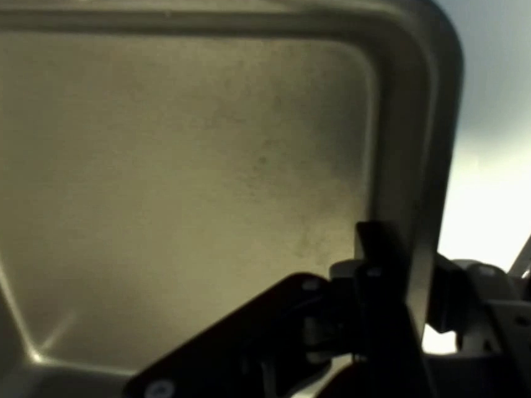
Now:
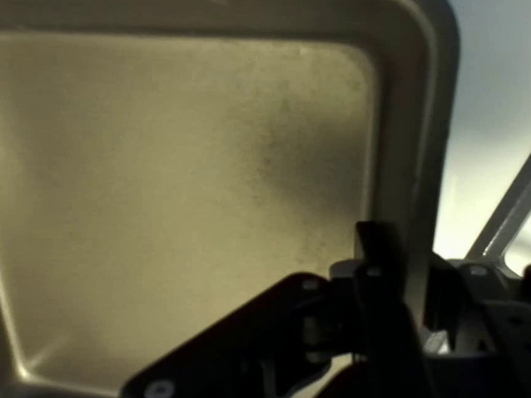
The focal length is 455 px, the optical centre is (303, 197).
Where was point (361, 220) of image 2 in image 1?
moved
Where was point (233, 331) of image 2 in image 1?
on the gripper
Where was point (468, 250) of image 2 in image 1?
[522, 247]
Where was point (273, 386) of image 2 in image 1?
on the gripper
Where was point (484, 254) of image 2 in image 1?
out of view
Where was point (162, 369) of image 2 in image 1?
on the gripper
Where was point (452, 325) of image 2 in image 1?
on the gripper
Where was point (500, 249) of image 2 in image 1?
out of view
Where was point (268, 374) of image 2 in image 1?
on the gripper
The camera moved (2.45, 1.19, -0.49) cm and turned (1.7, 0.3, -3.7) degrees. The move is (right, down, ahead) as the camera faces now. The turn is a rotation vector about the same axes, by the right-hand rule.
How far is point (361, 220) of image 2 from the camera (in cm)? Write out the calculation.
Match in image 1: it moved, so can't triangulate
Depth ≈ 17.5 cm
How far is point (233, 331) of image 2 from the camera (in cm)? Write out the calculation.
Match in image 1: it moves with the camera, so can't triangulate
Depth ≈ 10.1 cm
